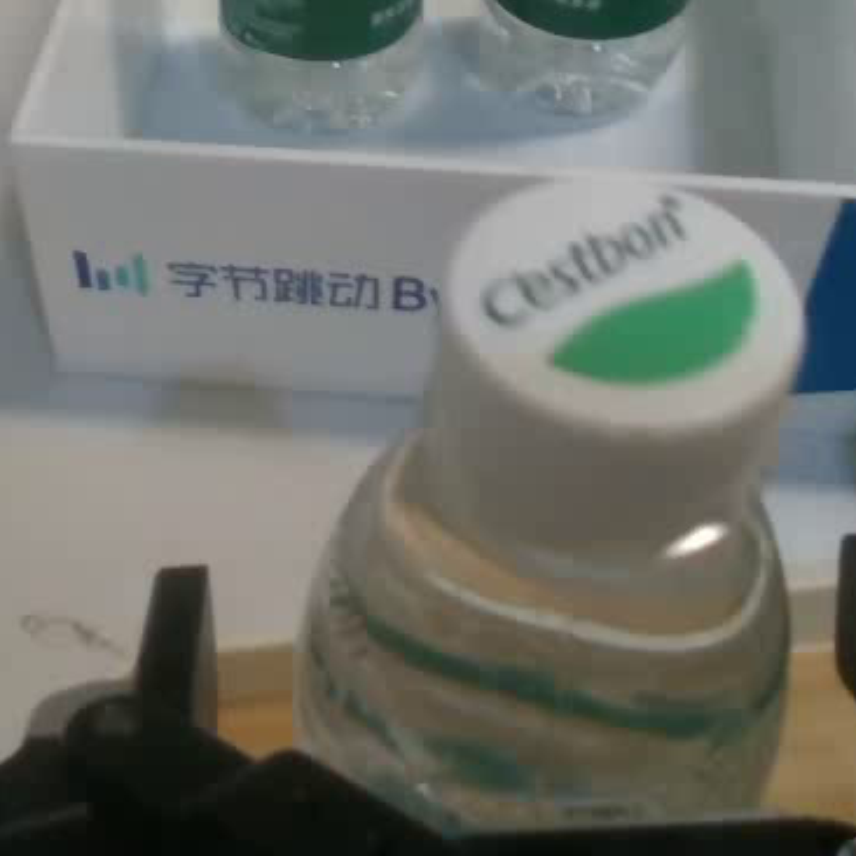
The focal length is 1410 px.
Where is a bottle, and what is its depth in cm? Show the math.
Position in the image: (548, 623)
Opposite edges: (354, 497), (765, 516)
Size in pixels = √((765 − 354)² + (516 − 497)²) = 411 px
Actual size ≈ 4.3 cm
Depth = focal length × actual size ÷ size in pixels = 1410 × 4.3 ÷ 411 = 14.8 cm
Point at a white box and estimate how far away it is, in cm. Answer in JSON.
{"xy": [829, 108], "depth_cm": 36.7}
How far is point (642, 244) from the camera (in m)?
0.13
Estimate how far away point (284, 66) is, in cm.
41.0
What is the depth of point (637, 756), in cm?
14.5
